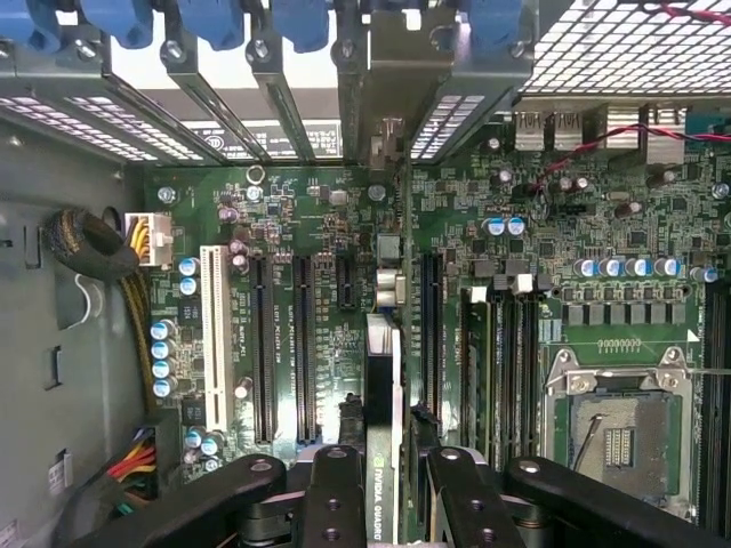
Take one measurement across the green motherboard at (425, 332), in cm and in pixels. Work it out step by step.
Real size ≈ 26.2 cm
Edges: (178, 332), (706, 332)
Size in the image = 706 - 178 = 528 px
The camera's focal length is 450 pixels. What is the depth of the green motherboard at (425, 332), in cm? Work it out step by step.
Distance from the camera = focal length · real size / size in the image = 450 · 26.2 / 528 = 22.3 cm
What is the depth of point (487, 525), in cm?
7.5
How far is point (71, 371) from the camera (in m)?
0.168
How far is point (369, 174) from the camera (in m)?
0.216
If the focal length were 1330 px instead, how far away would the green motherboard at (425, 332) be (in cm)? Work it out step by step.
Distance from the camera = focal length · real size / size in the image = 1330 · 26.2 / 528 = 66.0 cm
